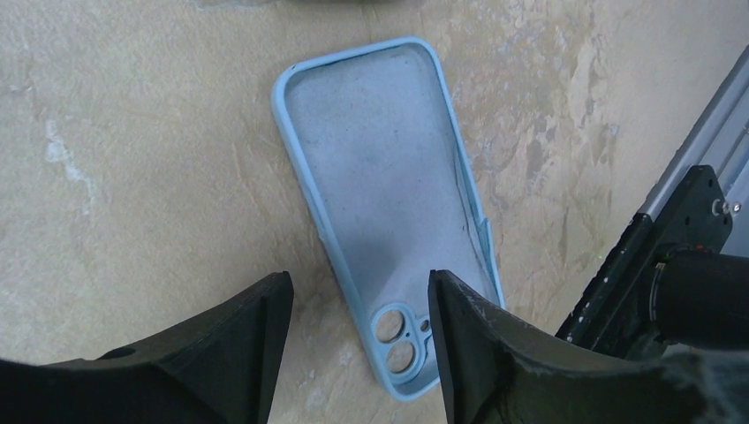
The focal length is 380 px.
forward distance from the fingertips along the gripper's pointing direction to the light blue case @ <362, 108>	6.1 centimeters
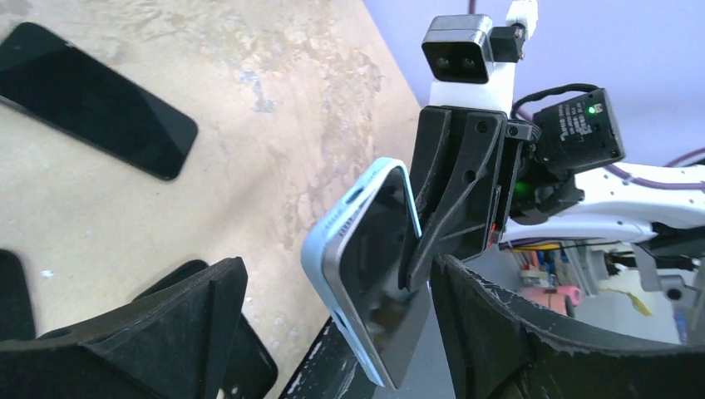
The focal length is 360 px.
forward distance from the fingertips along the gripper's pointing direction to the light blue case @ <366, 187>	3.1 centimeters
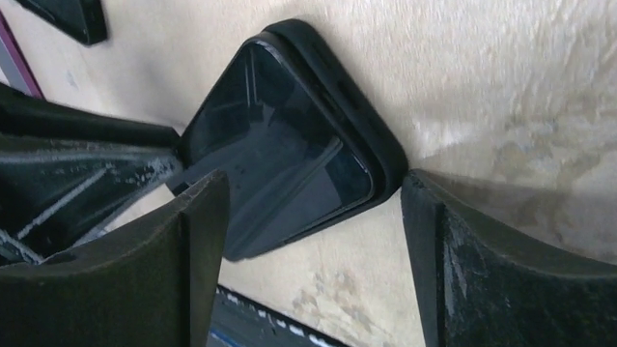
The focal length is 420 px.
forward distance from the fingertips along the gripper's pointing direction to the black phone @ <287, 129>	2.2 centimeters
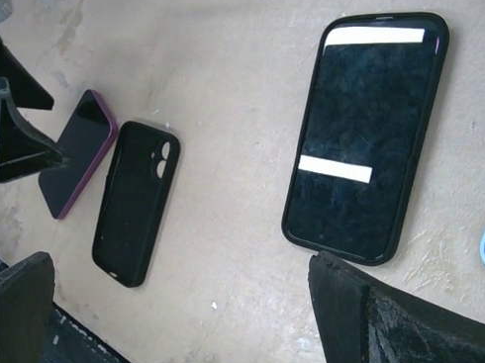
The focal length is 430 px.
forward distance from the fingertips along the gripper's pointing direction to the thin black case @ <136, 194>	19.2 centimeters
